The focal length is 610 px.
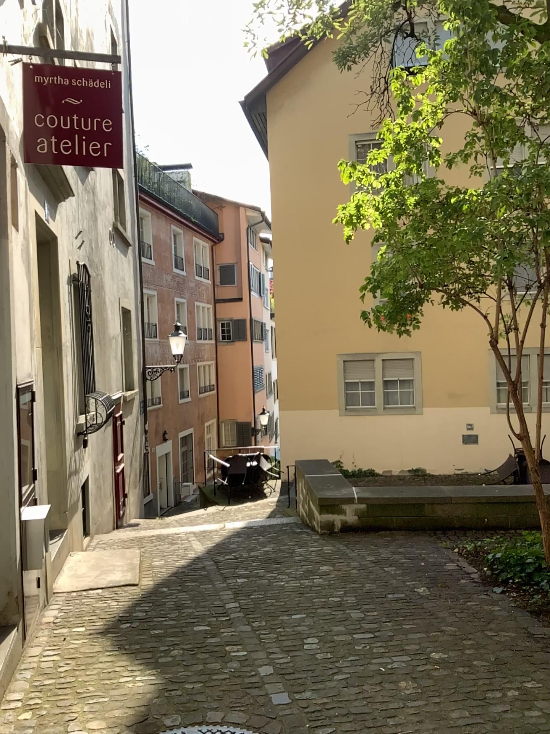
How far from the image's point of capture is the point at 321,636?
364cm

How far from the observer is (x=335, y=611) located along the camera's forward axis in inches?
161

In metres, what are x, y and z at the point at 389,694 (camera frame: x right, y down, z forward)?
(0.54, 1.55, 2.90)

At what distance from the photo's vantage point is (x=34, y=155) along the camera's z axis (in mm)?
2859

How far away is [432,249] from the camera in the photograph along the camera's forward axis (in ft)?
14.3

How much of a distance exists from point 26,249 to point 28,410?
94 cm

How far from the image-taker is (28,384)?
11.8ft

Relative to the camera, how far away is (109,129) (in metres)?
2.92

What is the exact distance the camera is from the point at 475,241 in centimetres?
390

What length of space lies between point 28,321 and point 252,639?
2.28 m

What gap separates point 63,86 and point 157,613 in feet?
10.5

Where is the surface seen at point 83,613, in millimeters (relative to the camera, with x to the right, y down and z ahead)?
(-1290, 1660, 4102)

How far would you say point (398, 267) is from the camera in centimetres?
483

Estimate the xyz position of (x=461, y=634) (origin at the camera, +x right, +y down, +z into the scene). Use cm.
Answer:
(110, 160, 365)

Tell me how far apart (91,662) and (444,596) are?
2.41m

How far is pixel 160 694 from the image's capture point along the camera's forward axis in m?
2.93

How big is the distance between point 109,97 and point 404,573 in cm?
398
